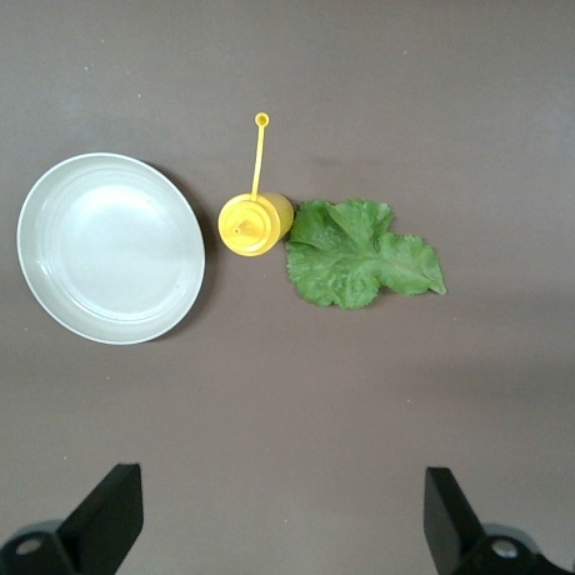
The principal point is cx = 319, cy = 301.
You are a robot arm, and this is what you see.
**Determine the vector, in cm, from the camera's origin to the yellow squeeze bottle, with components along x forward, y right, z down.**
[35.5, -4.8, -6.1]

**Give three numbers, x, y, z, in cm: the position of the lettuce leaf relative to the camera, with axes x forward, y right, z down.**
[49.8, 2.7, -4.8]

